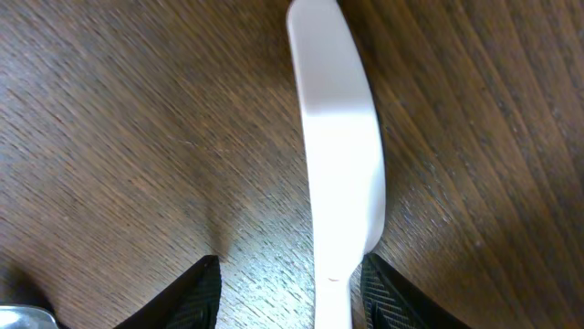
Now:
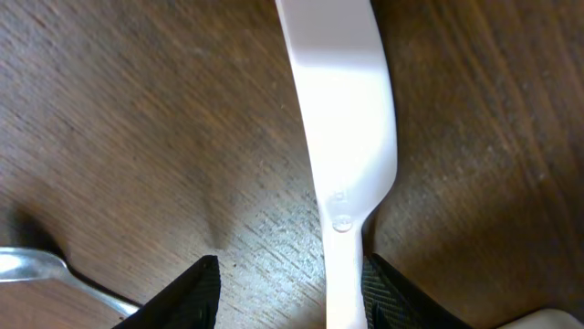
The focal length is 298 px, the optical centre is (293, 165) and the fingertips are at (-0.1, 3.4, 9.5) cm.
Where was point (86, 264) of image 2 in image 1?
[73, 318]
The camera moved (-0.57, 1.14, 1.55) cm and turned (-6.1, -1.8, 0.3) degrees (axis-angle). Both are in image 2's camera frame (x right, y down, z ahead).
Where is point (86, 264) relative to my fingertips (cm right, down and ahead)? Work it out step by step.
Same point in image 1: (73, 318)
Lens distortion: small, but there's too little parallax to triangulate reliably
Depth ≈ 10.8 cm
Right of the camera = (x − centre x) × depth / focal length = (86 − 293) × 10.8 / 298 = -7.5 cm
Down from the camera = (y − centre y) × depth / focal length = (264 − 165) × 10.8 / 298 = 3.6 cm
From the fingertips = (right, down, depth) − fingertips = (-7.5, 3.6, 10.8) − (-0.1, 3.4, 9.5) = (-7.4, 0.2, 1.3) cm
Would closing now pinch that exact spot? no
